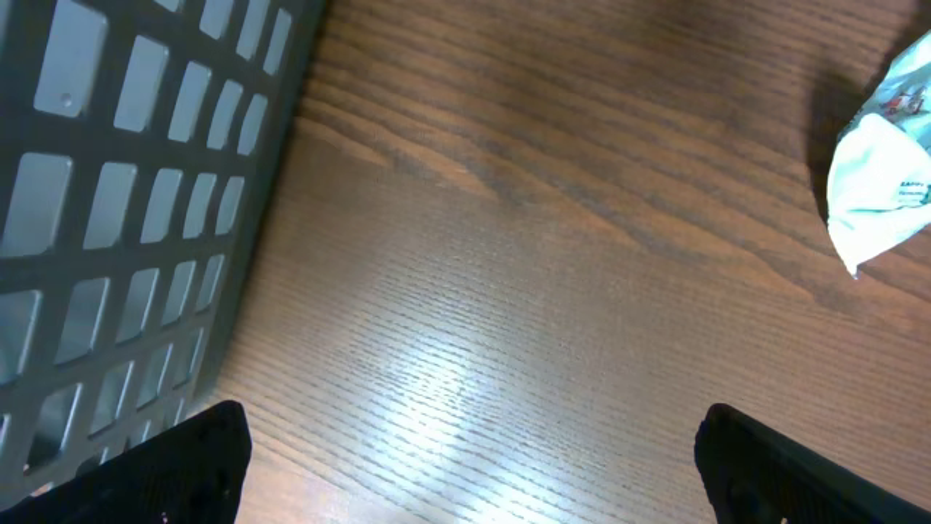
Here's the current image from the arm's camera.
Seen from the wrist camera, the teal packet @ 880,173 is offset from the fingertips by 17.5 cm right.
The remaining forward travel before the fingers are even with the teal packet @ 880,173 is 12.4 cm.
